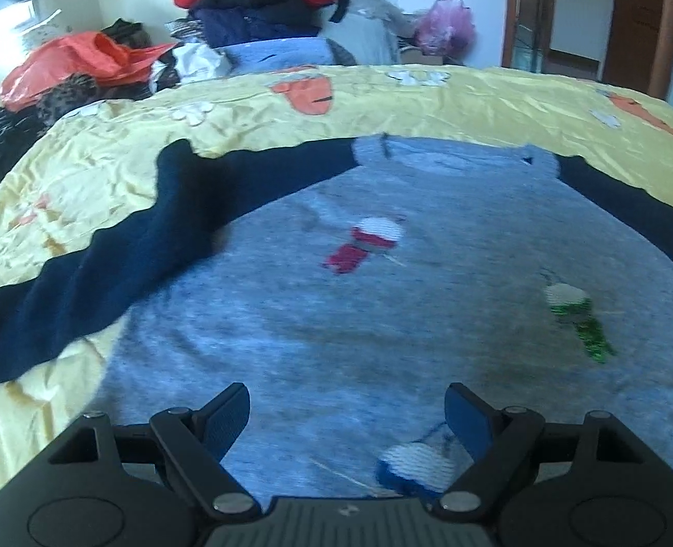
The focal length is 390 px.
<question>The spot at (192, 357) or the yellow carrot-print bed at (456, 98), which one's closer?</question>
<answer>The spot at (192, 357)</answer>
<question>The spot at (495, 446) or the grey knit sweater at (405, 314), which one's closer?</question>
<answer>The spot at (495, 446)</answer>
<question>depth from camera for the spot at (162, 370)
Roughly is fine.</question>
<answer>21 cm</answer>
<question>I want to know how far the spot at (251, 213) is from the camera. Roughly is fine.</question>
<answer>31 cm</answer>
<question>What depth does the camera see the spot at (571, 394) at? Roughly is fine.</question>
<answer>17 cm</answer>
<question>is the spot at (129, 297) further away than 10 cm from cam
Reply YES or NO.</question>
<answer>YES</answer>
